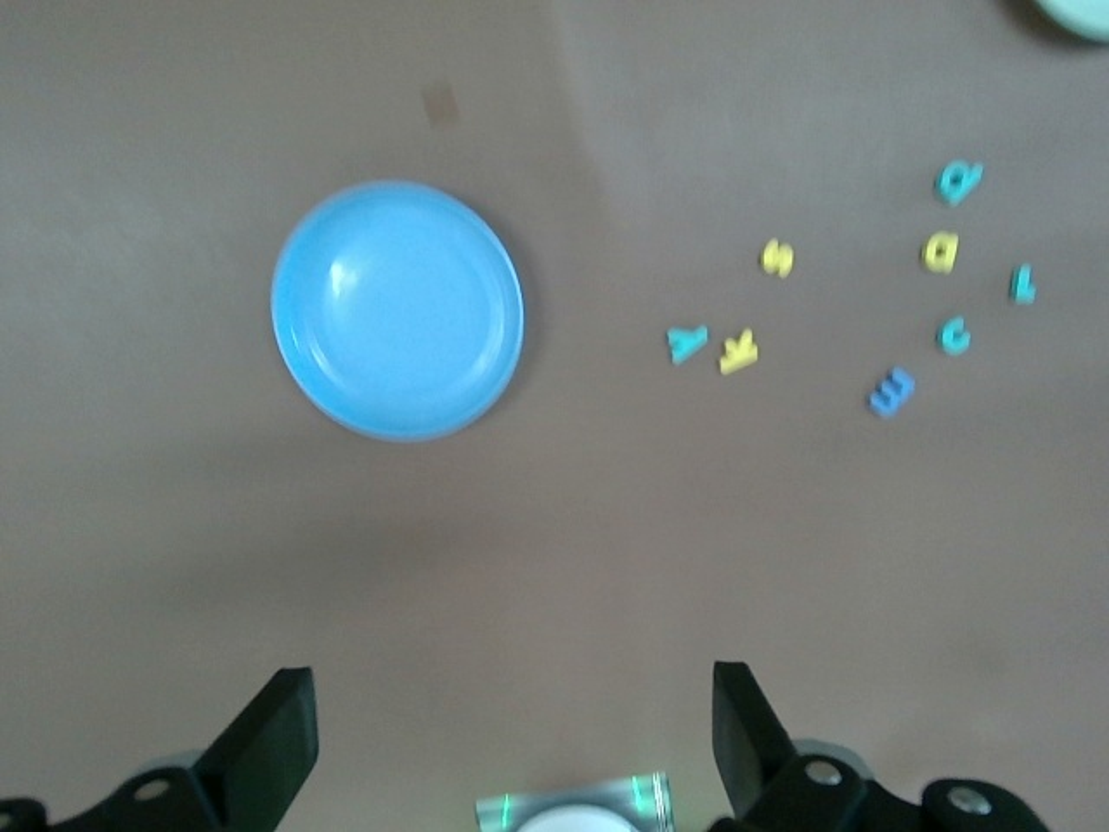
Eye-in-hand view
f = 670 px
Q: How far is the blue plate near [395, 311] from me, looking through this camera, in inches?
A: Somewhere near 21 in.
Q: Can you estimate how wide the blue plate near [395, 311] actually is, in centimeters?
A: I'd estimate 20 cm.
